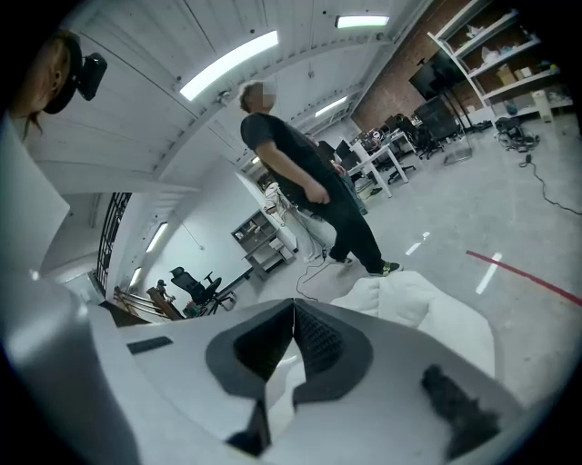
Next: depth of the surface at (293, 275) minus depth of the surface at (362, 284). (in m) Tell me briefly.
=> Something like 1.67 meters.
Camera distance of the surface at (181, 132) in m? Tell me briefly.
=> It's about 1.51 meters away.
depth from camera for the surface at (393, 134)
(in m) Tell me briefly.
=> I'd estimate 3.17 meters.
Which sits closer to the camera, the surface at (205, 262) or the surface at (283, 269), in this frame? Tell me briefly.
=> Pretty sure it's the surface at (283, 269).
